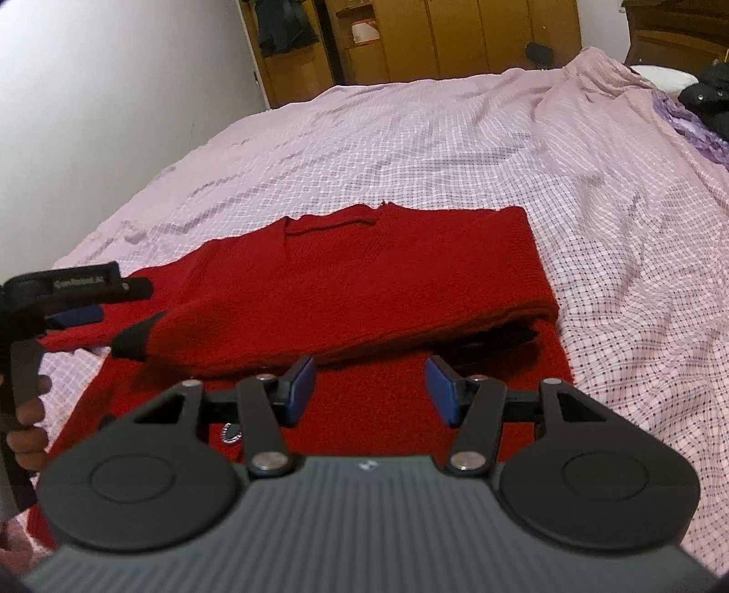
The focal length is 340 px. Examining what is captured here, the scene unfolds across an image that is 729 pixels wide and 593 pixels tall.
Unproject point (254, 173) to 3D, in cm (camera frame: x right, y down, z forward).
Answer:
(-24.1, -23.2, 66.7)

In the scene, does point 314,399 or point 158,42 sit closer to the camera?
point 314,399

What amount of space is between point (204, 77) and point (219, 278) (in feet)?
9.582

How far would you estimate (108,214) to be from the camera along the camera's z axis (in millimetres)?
1629

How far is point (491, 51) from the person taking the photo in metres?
2.039

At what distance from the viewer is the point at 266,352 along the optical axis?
245 millimetres

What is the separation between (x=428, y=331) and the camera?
231 millimetres

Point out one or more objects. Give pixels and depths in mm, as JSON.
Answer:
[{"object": "sweater", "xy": [364, 274], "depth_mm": 309}]

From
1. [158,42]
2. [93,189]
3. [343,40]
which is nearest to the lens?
[93,189]

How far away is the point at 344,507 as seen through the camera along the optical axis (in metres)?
0.045

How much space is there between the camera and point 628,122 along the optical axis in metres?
0.482

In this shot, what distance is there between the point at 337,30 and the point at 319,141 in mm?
2743

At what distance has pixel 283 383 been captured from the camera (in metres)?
0.103

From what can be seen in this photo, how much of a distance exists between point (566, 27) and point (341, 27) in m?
2.013

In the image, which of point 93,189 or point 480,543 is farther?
point 93,189

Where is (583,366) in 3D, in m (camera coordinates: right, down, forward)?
(0.140, 0.054, 0.185)

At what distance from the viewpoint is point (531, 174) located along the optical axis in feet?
1.305

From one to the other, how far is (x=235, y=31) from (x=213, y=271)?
11.761 feet
